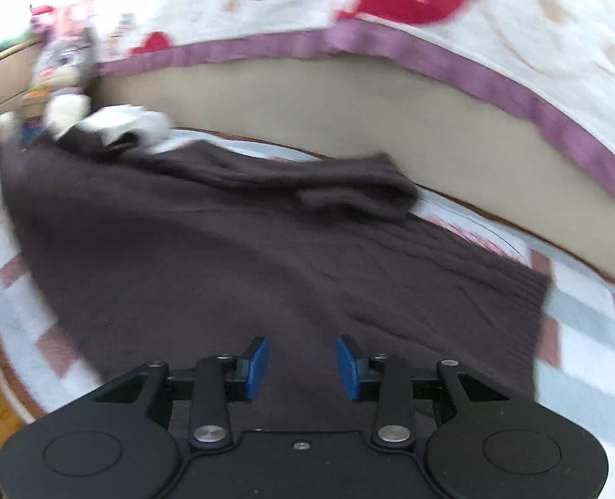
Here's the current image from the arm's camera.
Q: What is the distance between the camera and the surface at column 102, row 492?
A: 3.2 cm
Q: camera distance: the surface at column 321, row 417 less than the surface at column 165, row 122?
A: Yep
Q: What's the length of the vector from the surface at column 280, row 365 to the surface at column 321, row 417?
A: 5.1 cm
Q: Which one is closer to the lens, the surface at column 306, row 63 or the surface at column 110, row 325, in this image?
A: The surface at column 110, row 325
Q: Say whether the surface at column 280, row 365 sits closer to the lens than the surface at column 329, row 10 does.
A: Yep
